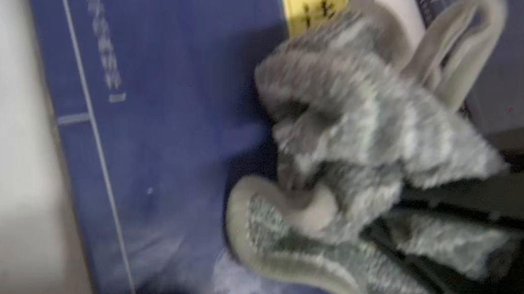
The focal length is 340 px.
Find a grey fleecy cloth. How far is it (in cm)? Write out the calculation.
Position in the image: (360, 101)
Edge pixels: (278, 162), (504, 162)
Apparent span = 504 - 278 = 226 px
Real span ≈ 6.7 cm
Distance = focal length × real span / apparent span = 340 × 6.7 / 226 = 10.1 cm
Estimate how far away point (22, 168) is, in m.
0.095
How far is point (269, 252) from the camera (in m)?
0.119
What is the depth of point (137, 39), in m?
0.104
